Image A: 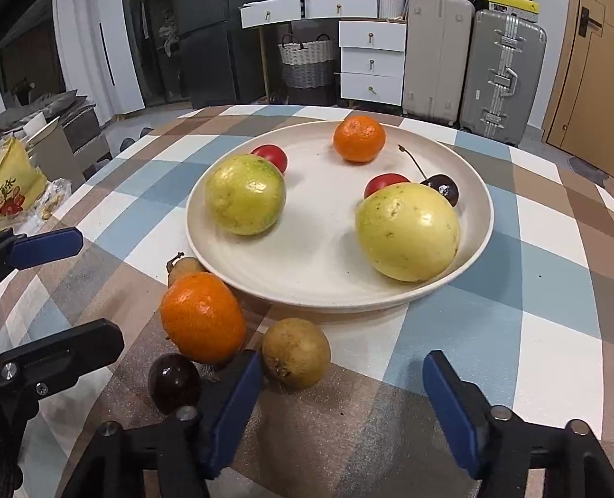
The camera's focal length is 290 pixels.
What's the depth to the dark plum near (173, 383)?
10.1 cm
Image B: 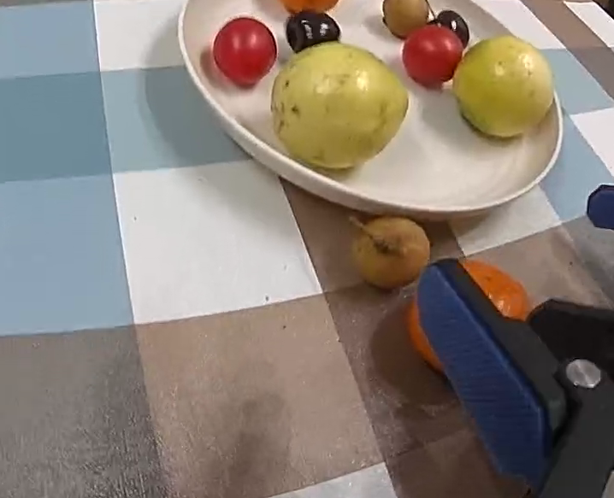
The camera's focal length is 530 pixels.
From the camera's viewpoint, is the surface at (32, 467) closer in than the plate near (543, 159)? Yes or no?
Yes
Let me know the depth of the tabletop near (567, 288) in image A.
13.2 cm
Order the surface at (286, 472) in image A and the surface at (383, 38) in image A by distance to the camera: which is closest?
The surface at (286, 472) in image A
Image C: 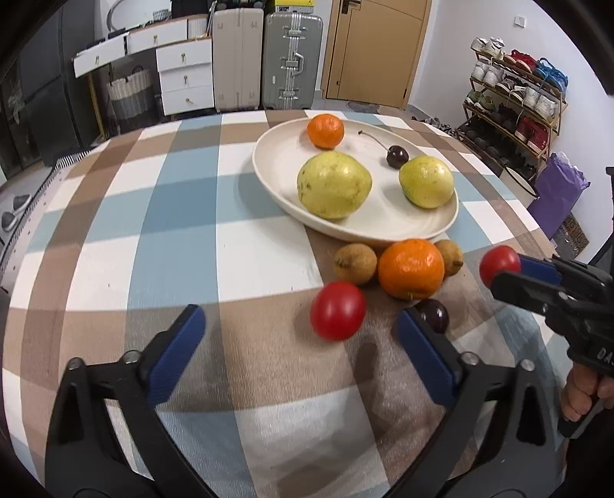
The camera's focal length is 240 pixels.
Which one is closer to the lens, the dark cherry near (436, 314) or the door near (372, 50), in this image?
The dark cherry
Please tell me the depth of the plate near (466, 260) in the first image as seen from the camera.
12.4 cm
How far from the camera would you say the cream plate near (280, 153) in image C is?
22.8 cm
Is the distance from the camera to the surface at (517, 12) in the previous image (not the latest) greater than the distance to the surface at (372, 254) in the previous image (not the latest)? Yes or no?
Yes
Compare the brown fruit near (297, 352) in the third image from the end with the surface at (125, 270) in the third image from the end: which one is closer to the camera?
The brown fruit near (297, 352) in the third image from the end
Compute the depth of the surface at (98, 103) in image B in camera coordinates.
21.0 cm
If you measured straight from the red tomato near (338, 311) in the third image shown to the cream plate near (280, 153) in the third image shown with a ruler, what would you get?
17.5 cm
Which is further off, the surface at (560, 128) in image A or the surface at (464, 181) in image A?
The surface at (560, 128) in image A
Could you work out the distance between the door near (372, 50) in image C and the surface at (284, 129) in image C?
207.1 cm
